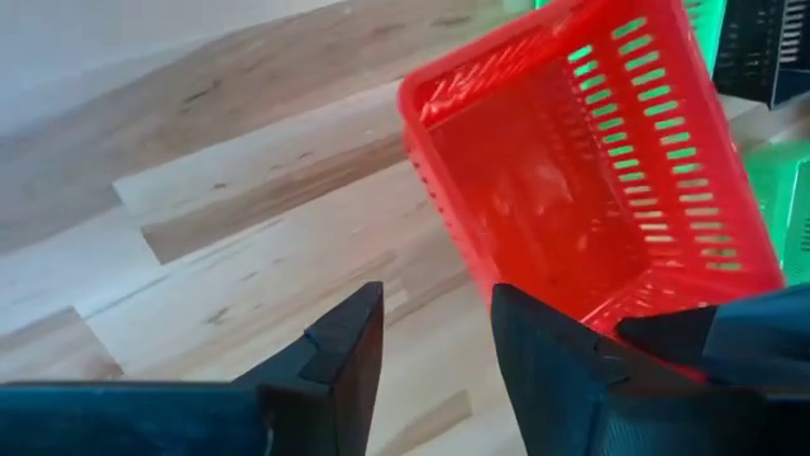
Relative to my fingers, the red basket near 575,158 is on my right.
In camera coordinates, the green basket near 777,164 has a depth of 37.0 centimetres.
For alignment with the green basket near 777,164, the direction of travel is right.
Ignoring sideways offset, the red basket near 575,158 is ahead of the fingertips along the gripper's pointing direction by 17.8 centimetres.
